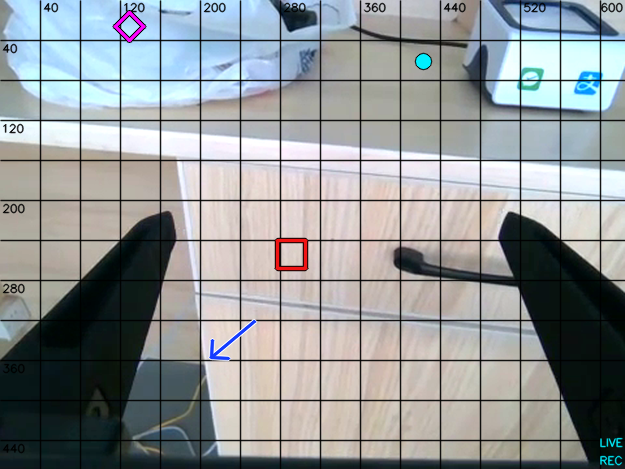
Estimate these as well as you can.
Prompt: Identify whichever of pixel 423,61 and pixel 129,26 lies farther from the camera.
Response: Pixel 423,61.

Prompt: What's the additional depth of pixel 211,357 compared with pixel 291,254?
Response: 91 mm.

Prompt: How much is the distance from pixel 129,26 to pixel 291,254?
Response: 194 mm.

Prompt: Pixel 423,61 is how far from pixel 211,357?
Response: 365 mm.

